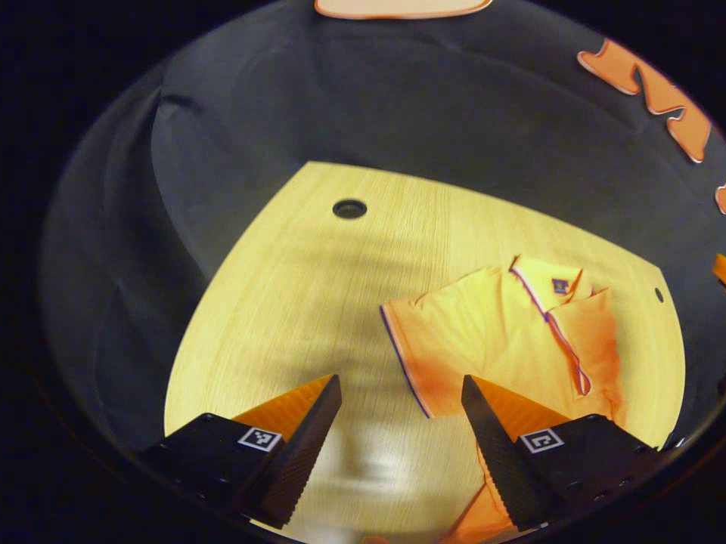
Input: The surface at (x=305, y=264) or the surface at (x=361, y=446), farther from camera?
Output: The surface at (x=305, y=264)
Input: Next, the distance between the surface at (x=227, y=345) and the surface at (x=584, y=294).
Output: 54.3 cm
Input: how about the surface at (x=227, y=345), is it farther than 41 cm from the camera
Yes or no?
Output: No
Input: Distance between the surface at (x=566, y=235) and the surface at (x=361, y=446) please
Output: 57.3 cm
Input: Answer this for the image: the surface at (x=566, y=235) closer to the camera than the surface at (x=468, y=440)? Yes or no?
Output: No
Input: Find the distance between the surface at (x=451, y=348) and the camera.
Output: 24.8 cm
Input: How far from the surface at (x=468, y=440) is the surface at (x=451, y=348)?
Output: 12.5 cm
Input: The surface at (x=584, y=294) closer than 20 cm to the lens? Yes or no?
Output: No
